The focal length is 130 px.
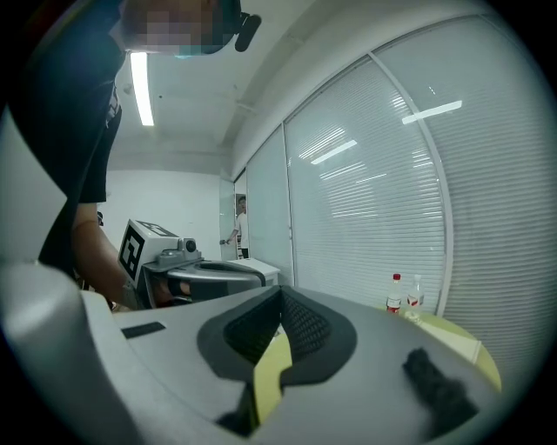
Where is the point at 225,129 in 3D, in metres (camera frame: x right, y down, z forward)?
(-1.193, -2.046, 2.449)

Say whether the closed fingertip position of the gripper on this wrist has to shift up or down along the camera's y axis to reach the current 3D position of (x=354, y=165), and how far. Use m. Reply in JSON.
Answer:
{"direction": "up", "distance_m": 0.412}

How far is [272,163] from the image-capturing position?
151.5 cm

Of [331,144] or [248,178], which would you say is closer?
[331,144]

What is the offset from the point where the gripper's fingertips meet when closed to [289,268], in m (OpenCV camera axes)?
(0.104, 0.427, 1.158)

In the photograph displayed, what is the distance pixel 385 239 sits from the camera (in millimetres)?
608

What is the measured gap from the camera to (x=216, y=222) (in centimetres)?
271.6

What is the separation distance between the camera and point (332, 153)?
875 mm

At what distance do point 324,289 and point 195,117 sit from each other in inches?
137.38

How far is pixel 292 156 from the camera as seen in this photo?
1228 millimetres

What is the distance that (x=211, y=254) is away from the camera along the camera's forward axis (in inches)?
102.07

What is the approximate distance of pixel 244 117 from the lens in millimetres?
2296

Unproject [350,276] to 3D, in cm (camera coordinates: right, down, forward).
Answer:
(46.9, 37.1, 77.4)

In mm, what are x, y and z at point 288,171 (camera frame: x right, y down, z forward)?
(90, -504, 1287)

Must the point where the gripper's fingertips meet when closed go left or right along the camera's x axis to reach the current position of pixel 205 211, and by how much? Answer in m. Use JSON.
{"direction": "left", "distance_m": 1.594}

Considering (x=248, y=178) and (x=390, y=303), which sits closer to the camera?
(x=390, y=303)

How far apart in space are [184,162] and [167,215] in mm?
1227

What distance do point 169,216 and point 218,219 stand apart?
3.483ft

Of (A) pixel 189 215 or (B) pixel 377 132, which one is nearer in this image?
(B) pixel 377 132

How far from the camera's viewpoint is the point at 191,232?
2443mm

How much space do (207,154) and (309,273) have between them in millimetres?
3328

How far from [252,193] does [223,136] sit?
6.417 feet

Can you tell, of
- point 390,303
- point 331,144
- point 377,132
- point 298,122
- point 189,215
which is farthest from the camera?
point 189,215

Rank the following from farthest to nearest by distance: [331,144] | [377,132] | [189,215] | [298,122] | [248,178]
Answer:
1. [189,215]
2. [248,178]
3. [298,122]
4. [331,144]
5. [377,132]

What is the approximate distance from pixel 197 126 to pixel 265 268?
3140 mm

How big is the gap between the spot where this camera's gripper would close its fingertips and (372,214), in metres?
0.794

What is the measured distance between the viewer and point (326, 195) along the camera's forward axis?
3.072ft
